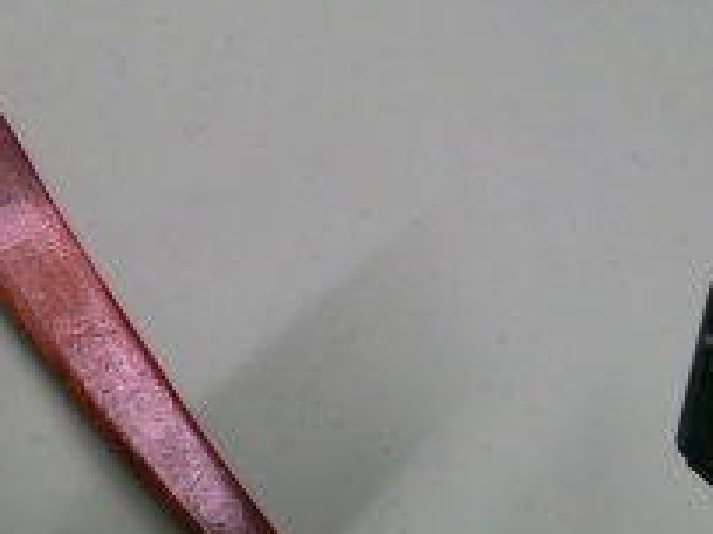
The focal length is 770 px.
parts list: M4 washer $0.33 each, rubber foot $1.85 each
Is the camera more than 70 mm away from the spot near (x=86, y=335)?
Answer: Yes
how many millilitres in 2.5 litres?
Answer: 2500 millilitres
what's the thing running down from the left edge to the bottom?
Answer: a shiny reddish-pink strip
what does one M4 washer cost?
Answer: $0.33
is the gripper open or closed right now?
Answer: Can't tell, there isn't enough of the gripper in view.
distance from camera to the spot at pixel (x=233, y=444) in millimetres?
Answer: 112 mm
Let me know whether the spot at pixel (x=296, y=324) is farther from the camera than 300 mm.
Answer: No
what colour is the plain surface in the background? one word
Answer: Grey
